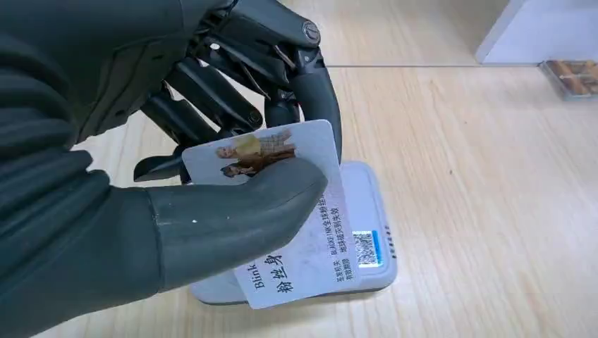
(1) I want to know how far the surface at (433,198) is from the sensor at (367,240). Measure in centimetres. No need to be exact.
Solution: about 9 centimetres
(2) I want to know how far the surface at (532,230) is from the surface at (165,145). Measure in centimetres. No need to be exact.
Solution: about 31 centimetres
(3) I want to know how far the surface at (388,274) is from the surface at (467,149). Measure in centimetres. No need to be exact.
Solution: about 16 centimetres
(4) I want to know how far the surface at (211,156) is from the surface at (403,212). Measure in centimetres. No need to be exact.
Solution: about 17 centimetres
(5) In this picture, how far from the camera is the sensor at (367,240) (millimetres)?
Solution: about 193 millimetres
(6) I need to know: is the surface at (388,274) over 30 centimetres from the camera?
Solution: no
